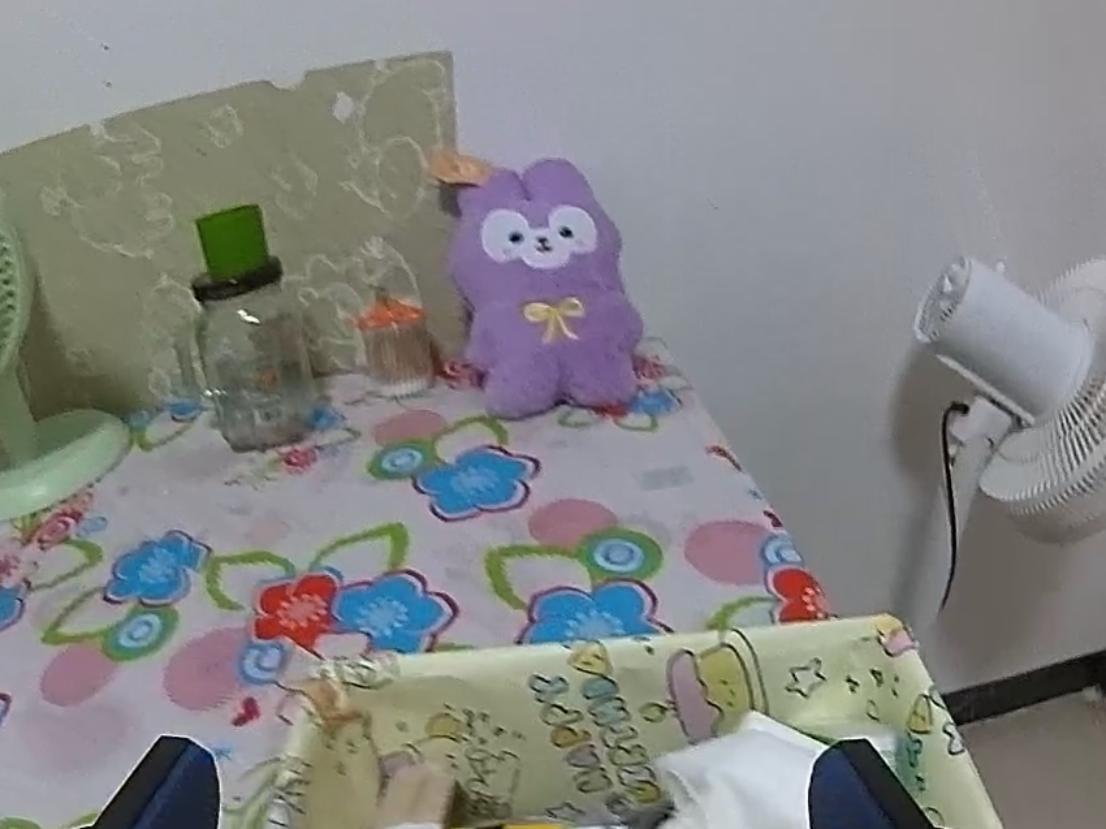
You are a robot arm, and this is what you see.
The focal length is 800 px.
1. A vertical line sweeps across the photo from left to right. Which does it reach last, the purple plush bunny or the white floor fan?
the white floor fan
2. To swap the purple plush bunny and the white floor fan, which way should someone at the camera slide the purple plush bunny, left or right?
right
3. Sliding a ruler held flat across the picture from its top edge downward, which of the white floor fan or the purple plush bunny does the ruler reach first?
the purple plush bunny
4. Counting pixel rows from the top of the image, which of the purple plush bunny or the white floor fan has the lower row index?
the purple plush bunny
